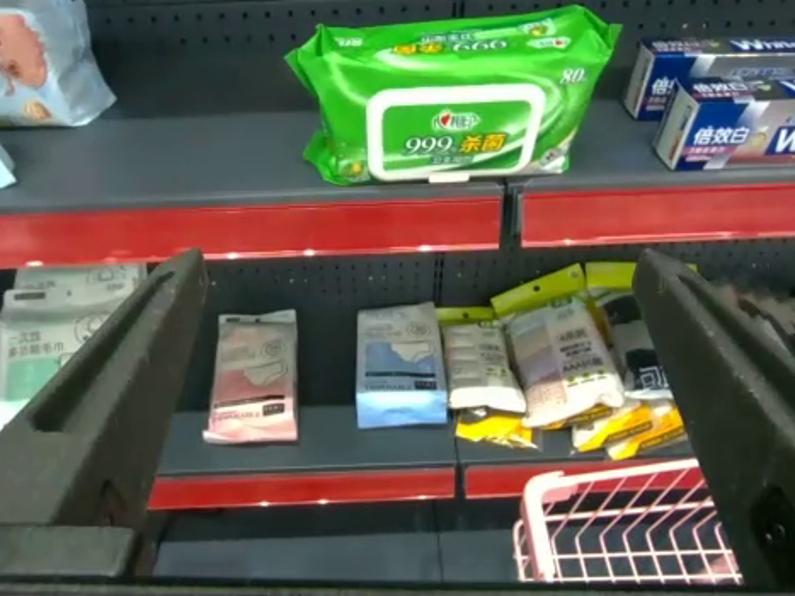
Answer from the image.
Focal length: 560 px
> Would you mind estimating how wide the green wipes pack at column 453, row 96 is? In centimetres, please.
10.2
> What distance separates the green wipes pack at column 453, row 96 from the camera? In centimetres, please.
33.8
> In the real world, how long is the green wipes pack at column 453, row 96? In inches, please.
6.7
